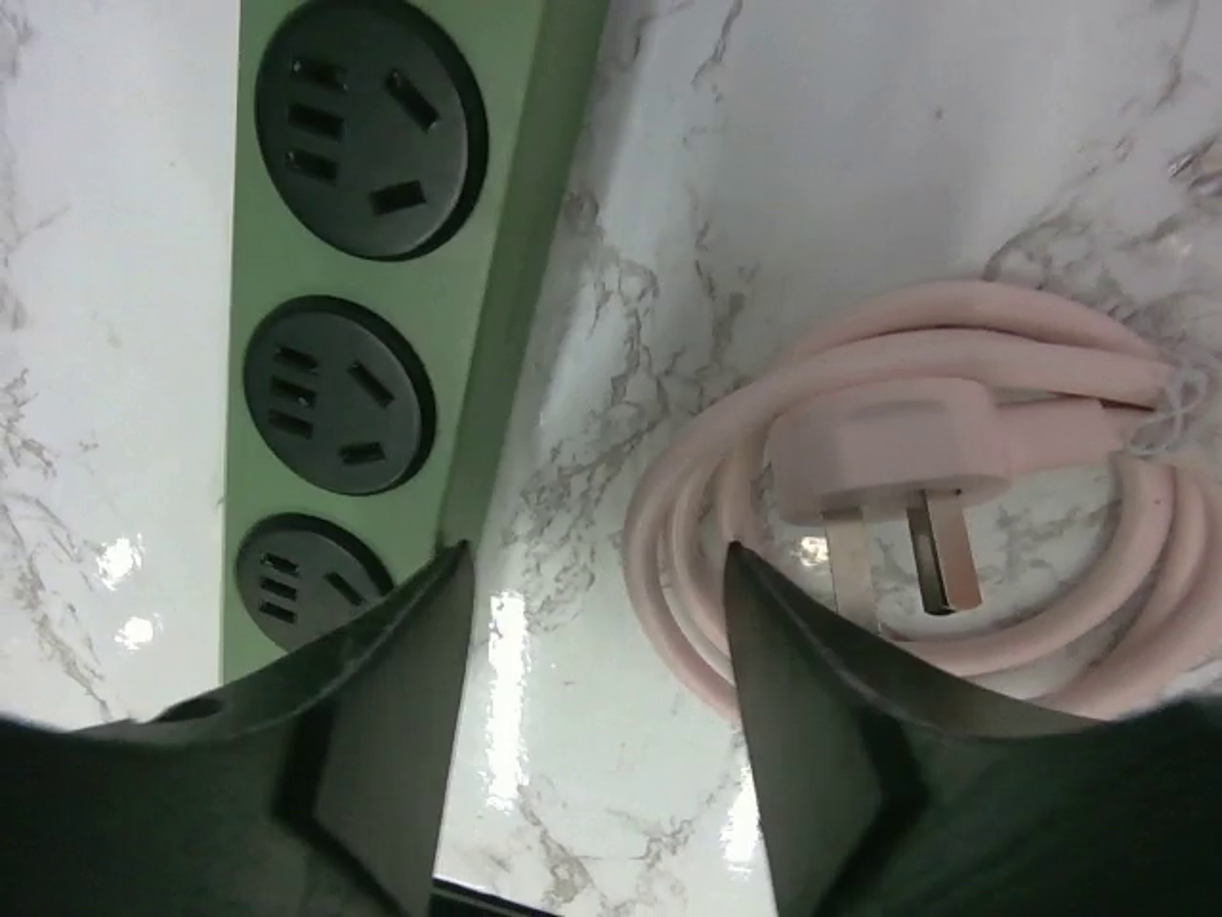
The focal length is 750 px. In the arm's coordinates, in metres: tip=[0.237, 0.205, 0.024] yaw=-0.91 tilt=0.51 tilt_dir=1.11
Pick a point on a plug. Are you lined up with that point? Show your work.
Plug: pixel (919, 449)
Where the gripper would land: (615, 527)
Offset right in the picture ≈ 0.053 m
Offset up in the picture ≈ 0.034 m
Picture right, in the arm's axes = (cos(yaw), sin(yaw)) = (cos(-0.91), sin(-0.91)) = (0.614, -0.790)
Picture up, in the arm's axes = (-sin(yaw), cos(yaw)) = (0.790, 0.614)
Move = offset right · picture right + offset up · picture up = 0.053 · (0.614, -0.790) + 0.034 · (0.790, 0.614) = (0.059, -0.021) m
New position = tip + move = (0.237, 0.205) + (0.059, -0.021) = (0.296, 0.184) m
Length of the move = √(0.059² + (-0.021)²) = 0.063 m
Lined up (within 0.02 m)? 0.063 ≥ 0.02, so no
